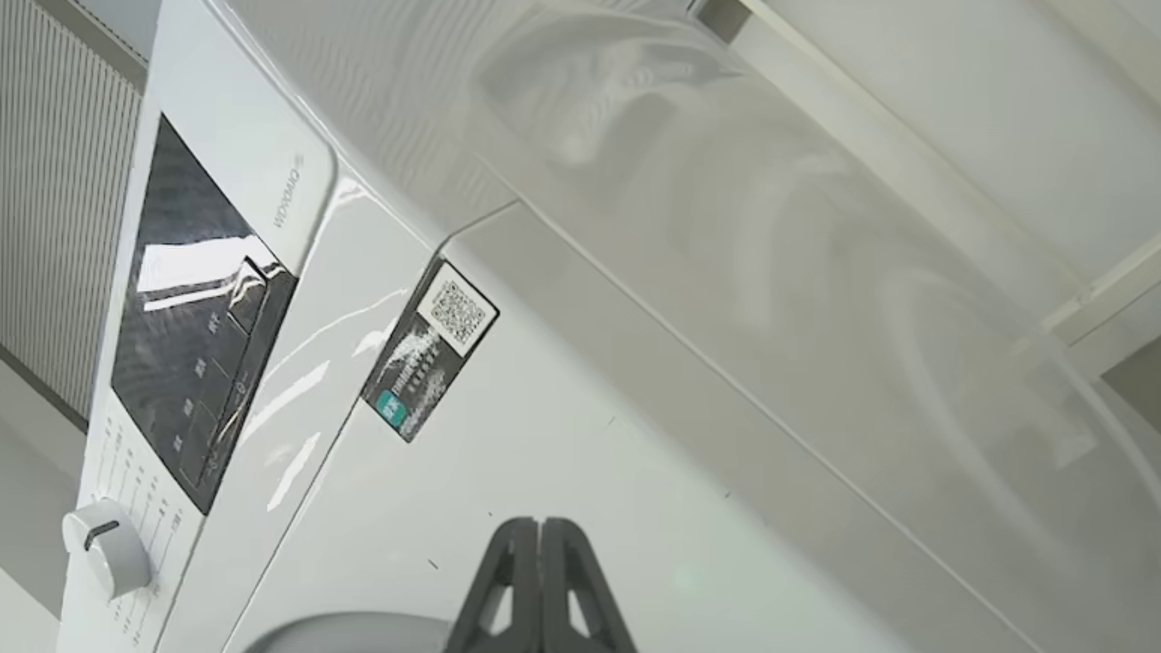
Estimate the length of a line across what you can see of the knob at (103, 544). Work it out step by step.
Real span ≈ 5.1 cm
Edges: (84, 506), (127, 592)
Apparent span = √((127 − 84)² + (592 − 506)²) = 96 px
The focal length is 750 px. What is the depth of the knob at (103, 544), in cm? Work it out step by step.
Depth = focal length × real span / apparent span = 750 × 5.1 / 96 = 39.8 cm
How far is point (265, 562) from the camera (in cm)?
33.3
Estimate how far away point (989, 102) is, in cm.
83.9
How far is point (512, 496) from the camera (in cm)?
24.2
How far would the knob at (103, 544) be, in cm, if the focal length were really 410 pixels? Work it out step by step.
Depth = focal length × real span / apparent span = 410 × 5.1 / 96 = 21.8 cm
